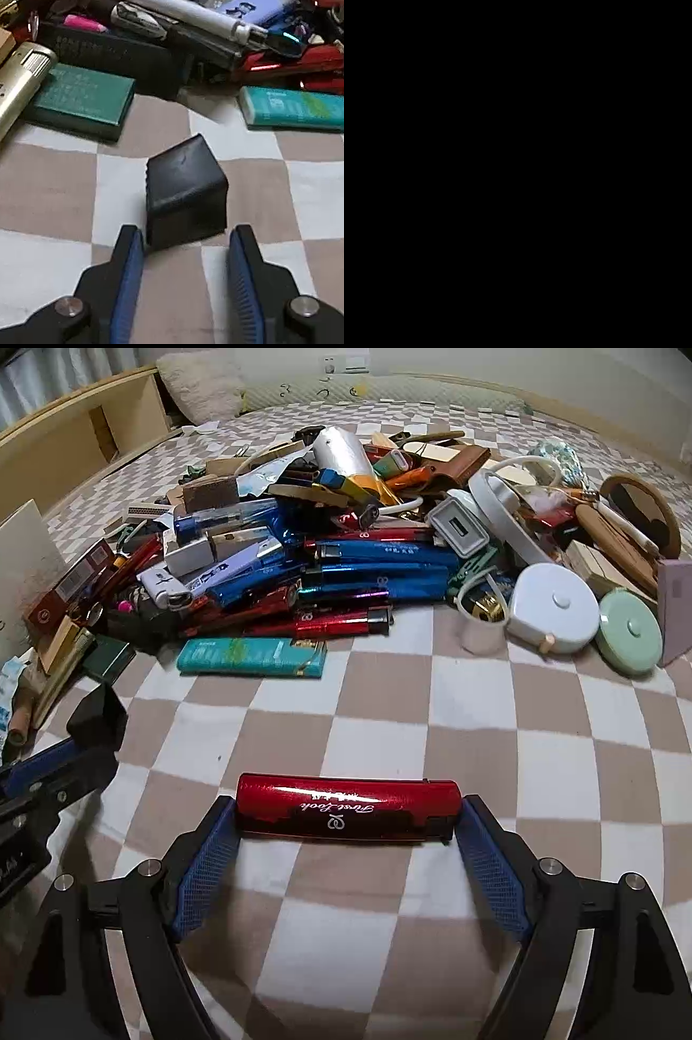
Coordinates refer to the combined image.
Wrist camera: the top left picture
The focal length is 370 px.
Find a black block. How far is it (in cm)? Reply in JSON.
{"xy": [184, 192], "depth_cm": 11.6}
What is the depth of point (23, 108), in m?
0.137
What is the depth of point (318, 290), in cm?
12.1
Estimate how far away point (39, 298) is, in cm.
10.2
